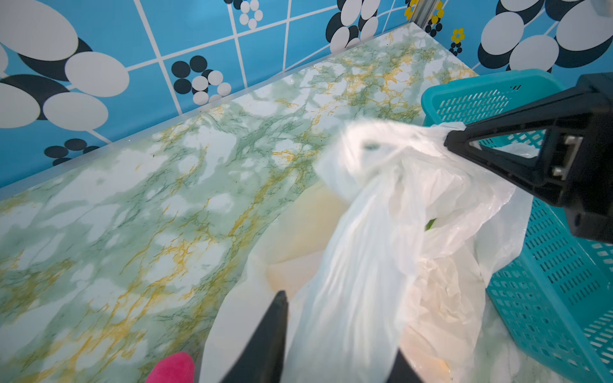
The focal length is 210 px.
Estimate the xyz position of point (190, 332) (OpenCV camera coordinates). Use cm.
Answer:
(-13.5, 15.2, 22.4)

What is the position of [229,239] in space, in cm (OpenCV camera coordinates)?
(-11.2, 7.2, 26.7)

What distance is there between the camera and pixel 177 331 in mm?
223

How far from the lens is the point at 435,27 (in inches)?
22.39

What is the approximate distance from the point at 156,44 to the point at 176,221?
212 millimetres

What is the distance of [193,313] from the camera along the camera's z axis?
0.231 m

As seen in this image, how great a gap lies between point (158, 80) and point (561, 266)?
2.069 feet

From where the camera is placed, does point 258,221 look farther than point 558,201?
Yes

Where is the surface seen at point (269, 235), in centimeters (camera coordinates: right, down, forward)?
(-6.2, 6.7, 26.5)

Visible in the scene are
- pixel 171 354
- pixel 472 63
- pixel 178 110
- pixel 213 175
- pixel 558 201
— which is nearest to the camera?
pixel 558 201

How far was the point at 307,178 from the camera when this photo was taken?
0.316 meters

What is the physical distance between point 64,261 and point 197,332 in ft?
0.539

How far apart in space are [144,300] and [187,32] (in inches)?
12.18

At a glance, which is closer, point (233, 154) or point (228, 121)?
point (233, 154)

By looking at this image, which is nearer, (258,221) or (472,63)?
(258,221)

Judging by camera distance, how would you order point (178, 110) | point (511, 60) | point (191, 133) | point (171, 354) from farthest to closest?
point (511, 60), point (178, 110), point (191, 133), point (171, 354)

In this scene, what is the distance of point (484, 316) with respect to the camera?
0.270 meters

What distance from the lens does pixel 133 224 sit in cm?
25.9

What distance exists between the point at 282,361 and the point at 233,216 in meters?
0.232

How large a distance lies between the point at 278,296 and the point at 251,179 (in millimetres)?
243

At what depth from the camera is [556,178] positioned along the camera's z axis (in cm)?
13.4

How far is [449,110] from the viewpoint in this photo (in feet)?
1.049

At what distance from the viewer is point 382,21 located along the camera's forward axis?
51.2cm
